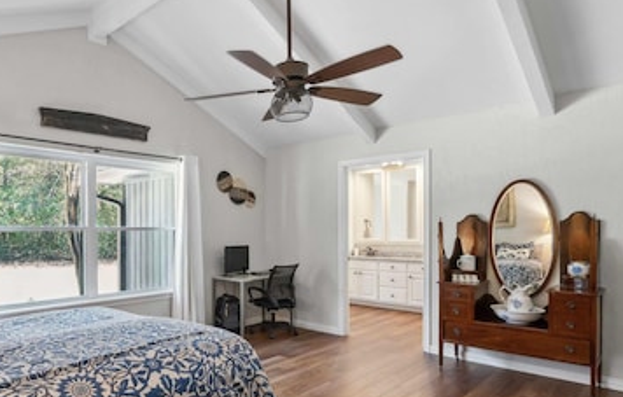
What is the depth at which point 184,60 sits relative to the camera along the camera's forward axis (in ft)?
15.1

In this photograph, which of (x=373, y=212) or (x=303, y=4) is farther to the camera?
(x=373, y=212)

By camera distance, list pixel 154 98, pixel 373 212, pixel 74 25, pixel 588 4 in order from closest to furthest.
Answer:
pixel 588 4, pixel 74 25, pixel 154 98, pixel 373 212

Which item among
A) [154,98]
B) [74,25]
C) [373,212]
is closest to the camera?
[74,25]

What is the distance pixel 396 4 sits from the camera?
3507 millimetres

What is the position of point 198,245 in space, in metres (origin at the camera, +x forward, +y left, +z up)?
(4.76, 1.28, -0.54)

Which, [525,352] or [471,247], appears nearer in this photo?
[525,352]

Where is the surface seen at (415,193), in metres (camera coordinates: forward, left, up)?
(7.50, -1.61, 0.03)

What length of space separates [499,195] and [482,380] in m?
1.62

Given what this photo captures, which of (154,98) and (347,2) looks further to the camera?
(154,98)

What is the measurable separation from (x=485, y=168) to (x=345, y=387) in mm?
2365

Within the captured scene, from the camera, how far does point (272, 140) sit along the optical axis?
5.75 meters

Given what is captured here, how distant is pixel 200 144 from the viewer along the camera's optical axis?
511 centimetres

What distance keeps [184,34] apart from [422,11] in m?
2.12

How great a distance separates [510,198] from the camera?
4.18 m

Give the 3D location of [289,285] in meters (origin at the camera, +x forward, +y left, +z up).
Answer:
(5.25, 0.29, -1.07)

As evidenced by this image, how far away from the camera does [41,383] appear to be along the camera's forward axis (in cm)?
130

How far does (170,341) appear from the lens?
1.78 meters

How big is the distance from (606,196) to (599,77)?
0.91 metres

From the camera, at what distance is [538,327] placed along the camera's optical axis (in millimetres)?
3728

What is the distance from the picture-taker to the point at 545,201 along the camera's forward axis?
402 cm

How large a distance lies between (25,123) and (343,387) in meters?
3.47

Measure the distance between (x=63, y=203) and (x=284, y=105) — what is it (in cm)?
266
